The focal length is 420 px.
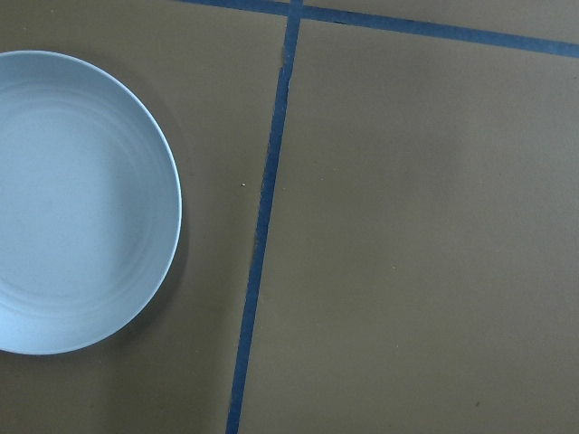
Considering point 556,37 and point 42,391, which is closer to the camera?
point 556,37

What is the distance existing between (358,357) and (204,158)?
204 millimetres

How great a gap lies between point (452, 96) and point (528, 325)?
193mm

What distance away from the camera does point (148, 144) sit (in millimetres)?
324

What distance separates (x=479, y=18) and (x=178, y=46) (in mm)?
236

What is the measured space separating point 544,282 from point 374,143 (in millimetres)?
176

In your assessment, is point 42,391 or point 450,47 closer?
point 450,47

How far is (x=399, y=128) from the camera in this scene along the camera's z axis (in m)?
0.330

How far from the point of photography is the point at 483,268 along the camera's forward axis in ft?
1.098

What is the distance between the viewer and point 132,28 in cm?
33.1

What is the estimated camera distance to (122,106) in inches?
12.68

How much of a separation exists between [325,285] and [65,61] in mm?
263

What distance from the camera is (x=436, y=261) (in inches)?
13.20

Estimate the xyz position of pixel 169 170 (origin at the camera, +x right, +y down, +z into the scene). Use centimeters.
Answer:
(-9.3, -3.5, 32.1)

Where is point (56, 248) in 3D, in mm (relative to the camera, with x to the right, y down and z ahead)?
(-188, 26, 336)

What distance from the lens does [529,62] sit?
32.5cm

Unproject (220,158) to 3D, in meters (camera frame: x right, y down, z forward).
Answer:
(-0.056, -0.046, 0.335)

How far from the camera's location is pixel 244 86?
33.1cm

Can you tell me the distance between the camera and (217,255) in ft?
1.113

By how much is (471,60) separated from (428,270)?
0.169 meters
